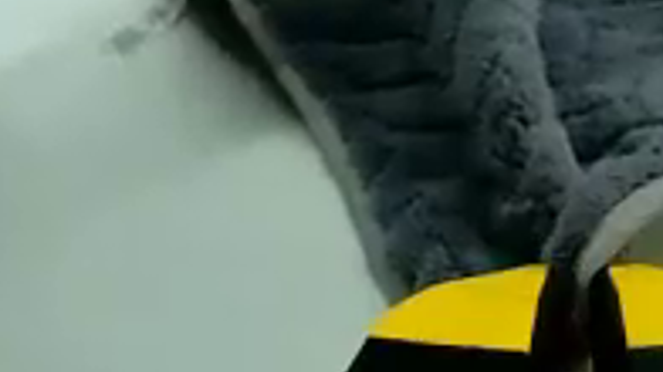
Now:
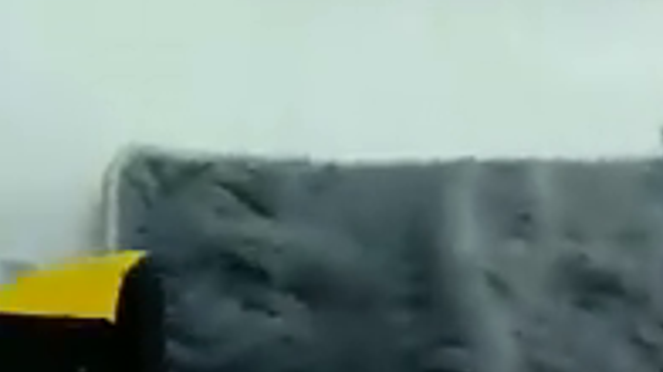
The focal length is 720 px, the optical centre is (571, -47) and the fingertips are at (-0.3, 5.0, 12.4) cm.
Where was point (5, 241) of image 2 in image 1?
[88, 32]
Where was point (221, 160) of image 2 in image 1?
out of view
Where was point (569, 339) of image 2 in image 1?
out of view
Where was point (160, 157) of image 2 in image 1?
out of view
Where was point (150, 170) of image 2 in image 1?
out of view
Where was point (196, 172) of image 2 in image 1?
out of view
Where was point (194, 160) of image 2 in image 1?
out of view
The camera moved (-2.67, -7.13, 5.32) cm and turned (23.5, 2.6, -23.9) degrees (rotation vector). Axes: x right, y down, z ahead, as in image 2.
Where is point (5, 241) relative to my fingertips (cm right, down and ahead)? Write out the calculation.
Same point in image 1: (88, 32)
Lens distortion: too large to triangulate
Depth by eye ≈ 18.9 cm
Right of the camera ≈ -21.1 cm
Down from the camera ≈ 10.8 cm
Offset = (right, down, depth) - fingertips = (-21.1, 10.8, 18.9) - (-0.3, 5.0, 12.4) = (-20.8, 5.8, 6.5) cm
Would the fingertips close on that exact spot? no
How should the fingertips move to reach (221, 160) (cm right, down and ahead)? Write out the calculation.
Same point in image 1: out of view, so can't triangulate
Depth by eye ≈ 28.3 cm
Right of the camera ≈ -15.5 cm
Down from the camera ≈ 9.2 cm
Offset = (right, down, depth) - fingertips = (-15.5, 9.2, 28.3) - (-0.3, 5.0, 12.4) = (-15.2, 4.2, 15.9) cm
Would the fingertips close on that exact spot? no
